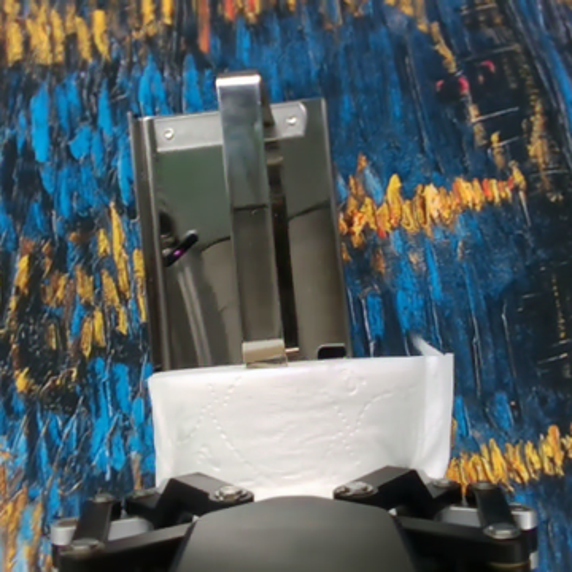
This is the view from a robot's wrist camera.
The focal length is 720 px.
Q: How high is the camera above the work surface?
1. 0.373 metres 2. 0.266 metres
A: 1
